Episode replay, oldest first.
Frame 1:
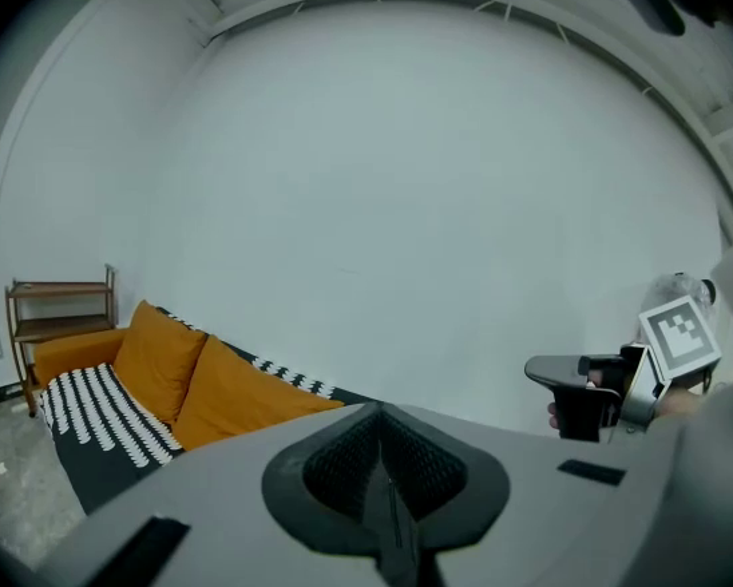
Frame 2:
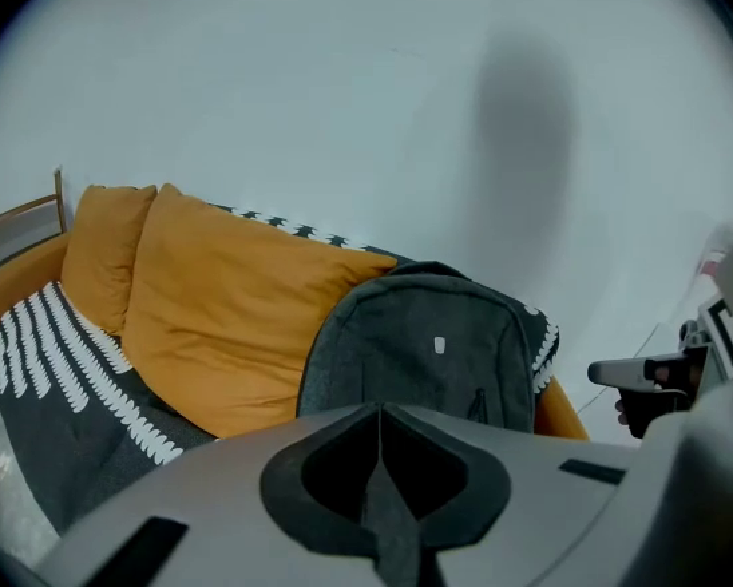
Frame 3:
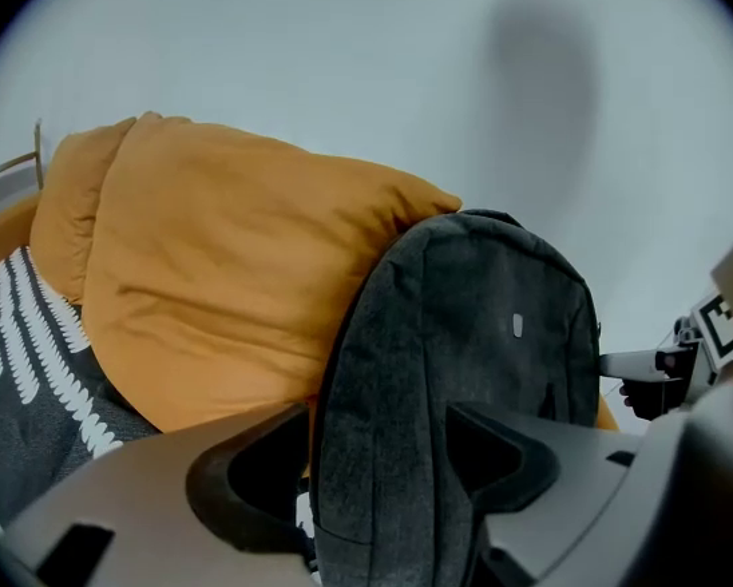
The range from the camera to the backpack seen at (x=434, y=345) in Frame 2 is 10 inches.
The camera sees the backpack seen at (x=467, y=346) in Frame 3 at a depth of 5 inches.
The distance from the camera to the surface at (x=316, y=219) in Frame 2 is 15 inches.
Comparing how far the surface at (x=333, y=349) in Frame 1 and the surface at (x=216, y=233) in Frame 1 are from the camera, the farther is the surface at (x=216, y=233) in Frame 1.
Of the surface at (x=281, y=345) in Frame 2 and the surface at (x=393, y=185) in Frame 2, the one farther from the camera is the surface at (x=393, y=185) in Frame 2.
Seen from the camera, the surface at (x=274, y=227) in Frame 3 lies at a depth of 5 inches.
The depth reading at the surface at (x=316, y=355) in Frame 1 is 25 inches.
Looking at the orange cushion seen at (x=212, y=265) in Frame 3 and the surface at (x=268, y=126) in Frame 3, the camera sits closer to the orange cushion seen at (x=212, y=265) in Frame 3.
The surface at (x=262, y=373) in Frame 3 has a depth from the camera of 6 inches.
